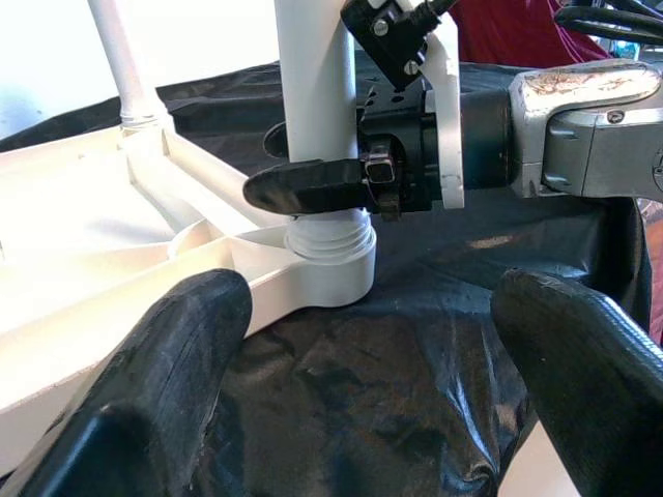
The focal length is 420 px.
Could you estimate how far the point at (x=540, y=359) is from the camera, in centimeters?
~8.2cm
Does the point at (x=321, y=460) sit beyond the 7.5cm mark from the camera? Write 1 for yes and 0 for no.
1
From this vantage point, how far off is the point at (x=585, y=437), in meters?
~0.069m
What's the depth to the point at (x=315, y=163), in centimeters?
~19.6cm
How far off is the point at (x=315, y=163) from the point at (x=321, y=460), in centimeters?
~12.5cm
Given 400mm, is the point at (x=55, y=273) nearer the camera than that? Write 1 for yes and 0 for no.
1
